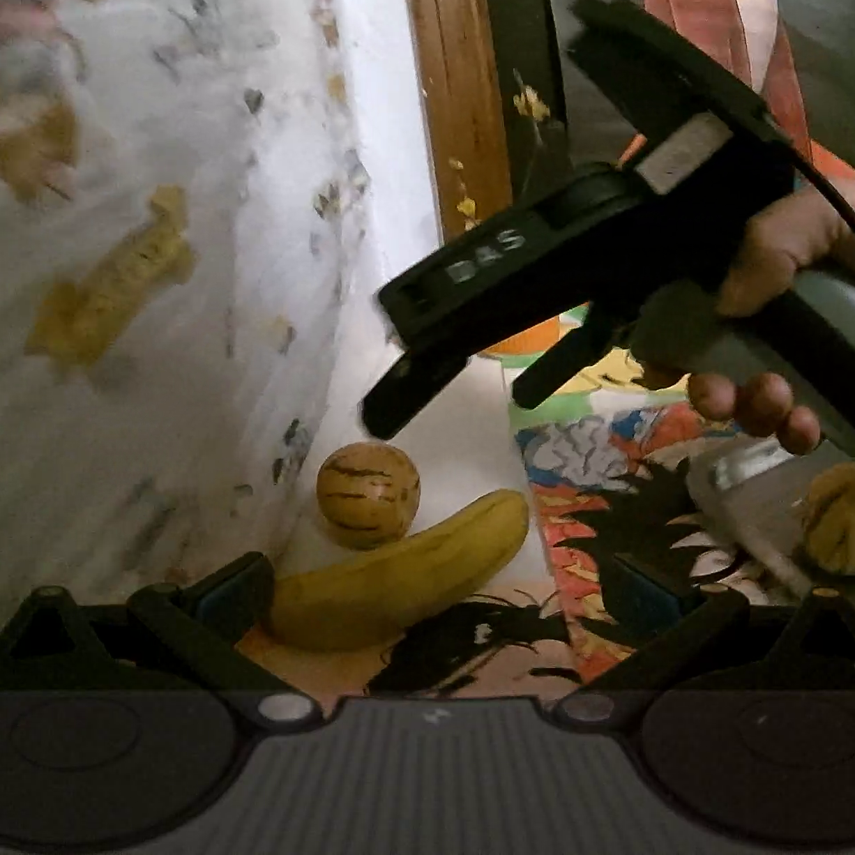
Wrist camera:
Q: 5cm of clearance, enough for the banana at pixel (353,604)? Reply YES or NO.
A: YES
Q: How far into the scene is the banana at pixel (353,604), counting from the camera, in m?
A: 0.186m
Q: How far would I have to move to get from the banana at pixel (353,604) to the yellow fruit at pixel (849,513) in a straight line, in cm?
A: 21.1cm
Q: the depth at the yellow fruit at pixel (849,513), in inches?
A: 6.6in
